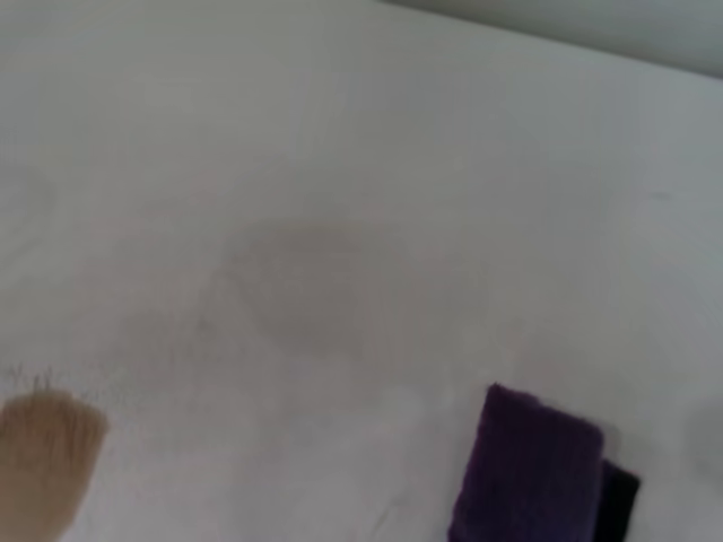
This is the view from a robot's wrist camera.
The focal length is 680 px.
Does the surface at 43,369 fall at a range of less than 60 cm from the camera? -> yes
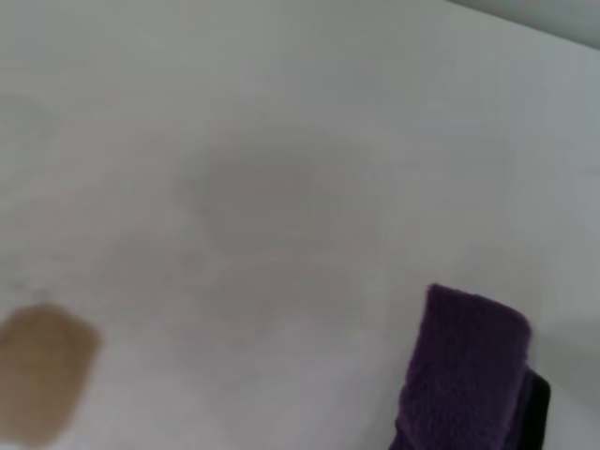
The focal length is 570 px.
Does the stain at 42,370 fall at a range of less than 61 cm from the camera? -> yes
